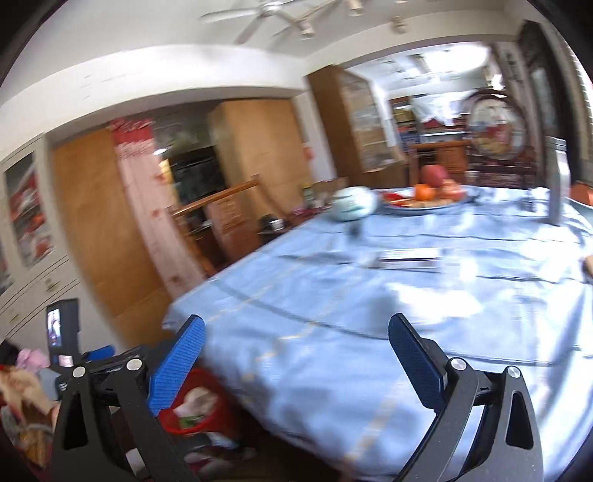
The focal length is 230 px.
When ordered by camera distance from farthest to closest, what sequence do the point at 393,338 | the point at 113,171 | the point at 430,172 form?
the point at 113,171 > the point at 430,172 > the point at 393,338

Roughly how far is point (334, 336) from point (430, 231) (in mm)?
366

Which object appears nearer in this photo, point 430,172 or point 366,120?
point 430,172

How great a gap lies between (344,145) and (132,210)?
7.496ft

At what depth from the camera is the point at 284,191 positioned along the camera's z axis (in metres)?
2.529

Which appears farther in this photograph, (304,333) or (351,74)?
(351,74)

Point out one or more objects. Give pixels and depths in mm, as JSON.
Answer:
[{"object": "table", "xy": [371, 297], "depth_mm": 330}, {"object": "flat blurred packet", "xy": [408, 260], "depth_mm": 372}, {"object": "bin", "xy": [188, 411], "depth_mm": 425}, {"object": "round white pot", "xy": [354, 204], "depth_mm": 664}, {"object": "fruit plate", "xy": [429, 200], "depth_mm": 597}]

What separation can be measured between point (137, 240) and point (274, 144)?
174.6 cm

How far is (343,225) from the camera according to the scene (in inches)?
26.15

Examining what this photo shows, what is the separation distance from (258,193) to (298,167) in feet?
2.362

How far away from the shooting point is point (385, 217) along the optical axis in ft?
2.122

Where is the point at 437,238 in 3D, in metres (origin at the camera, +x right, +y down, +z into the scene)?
(0.309, -0.032, 0.436)

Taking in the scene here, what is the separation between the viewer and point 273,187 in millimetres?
2403

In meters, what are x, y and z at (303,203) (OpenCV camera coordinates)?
(0.072, -0.600, 2.749)

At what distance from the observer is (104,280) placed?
121.8 cm

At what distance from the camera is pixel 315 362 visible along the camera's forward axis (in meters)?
0.234

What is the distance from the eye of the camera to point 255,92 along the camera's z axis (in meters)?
1.928

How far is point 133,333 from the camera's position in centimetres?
137.1
